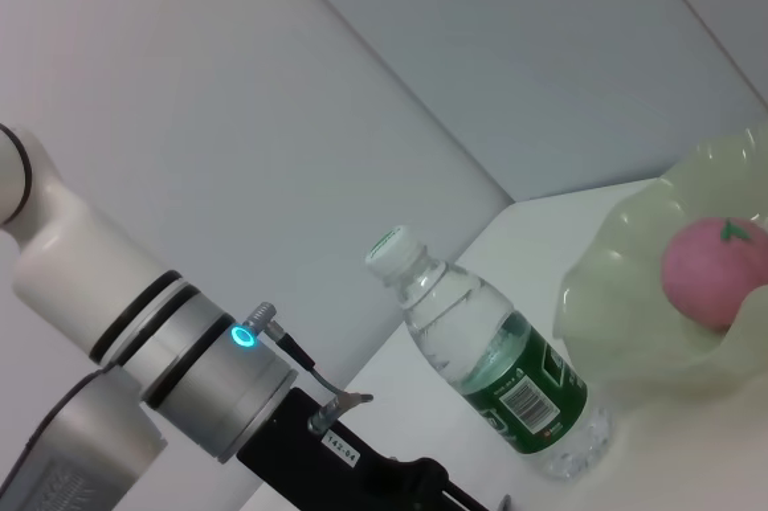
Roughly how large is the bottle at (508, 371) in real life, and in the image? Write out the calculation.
Real size ≈ 17.9 cm
Edges: (379, 241), (596, 459)
Size in the image = √((596 - 379)² + (459 - 241)²) = 308 px
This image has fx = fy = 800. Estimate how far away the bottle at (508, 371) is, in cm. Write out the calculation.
Distance from the camera = focal length · real size / size in the image = 800 · 17.9 / 308 = 46.5 cm
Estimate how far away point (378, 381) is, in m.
0.83
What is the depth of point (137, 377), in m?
0.39
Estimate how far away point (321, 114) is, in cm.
89.7
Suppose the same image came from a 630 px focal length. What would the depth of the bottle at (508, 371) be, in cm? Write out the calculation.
Distance from the camera = focal length · real size / size in the image = 630 · 17.9 / 308 = 36.6 cm
